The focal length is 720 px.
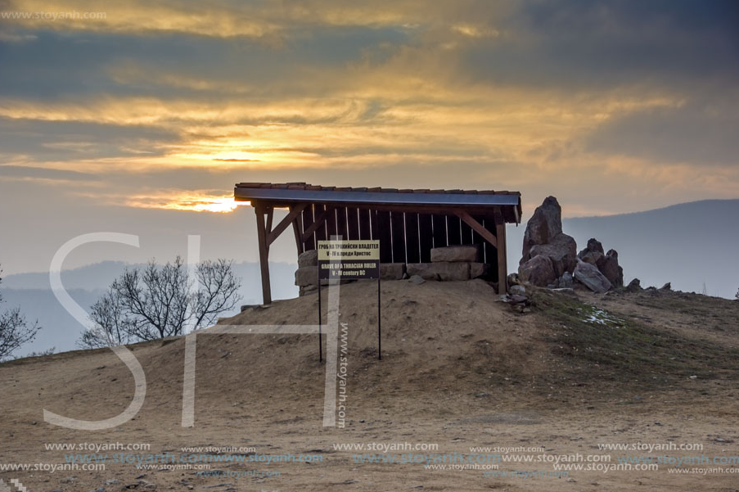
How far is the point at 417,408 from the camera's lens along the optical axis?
1514cm

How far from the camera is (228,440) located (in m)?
12.4

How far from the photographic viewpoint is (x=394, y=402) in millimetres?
15663

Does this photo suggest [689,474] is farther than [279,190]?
No

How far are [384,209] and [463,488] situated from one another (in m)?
15.5

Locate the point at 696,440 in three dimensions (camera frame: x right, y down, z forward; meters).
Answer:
(5.09, 3.02, 11.13)

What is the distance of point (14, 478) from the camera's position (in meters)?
9.39

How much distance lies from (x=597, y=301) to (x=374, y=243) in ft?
47.4

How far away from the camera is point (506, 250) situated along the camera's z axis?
70.9 ft

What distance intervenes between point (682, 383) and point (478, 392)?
15.8 ft

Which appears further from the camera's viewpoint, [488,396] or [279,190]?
[279,190]

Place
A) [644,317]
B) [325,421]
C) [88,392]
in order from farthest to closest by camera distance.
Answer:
[644,317] > [88,392] > [325,421]

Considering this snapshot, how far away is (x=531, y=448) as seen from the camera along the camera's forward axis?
11137 mm

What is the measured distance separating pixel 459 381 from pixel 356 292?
567cm

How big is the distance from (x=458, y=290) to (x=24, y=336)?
2911cm

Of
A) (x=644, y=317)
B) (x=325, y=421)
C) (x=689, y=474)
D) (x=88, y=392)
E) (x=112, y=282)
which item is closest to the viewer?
(x=689, y=474)

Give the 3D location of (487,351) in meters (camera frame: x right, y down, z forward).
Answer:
(2.97, 2.66, 18.05)

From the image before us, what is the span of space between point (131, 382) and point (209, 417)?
5290 mm

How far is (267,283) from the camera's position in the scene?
23413 millimetres

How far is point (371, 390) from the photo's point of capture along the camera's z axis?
1654 cm

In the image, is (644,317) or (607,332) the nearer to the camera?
(607,332)

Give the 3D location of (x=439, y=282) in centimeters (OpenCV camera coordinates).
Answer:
(215, 112, 2183)

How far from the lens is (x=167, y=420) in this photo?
1543cm
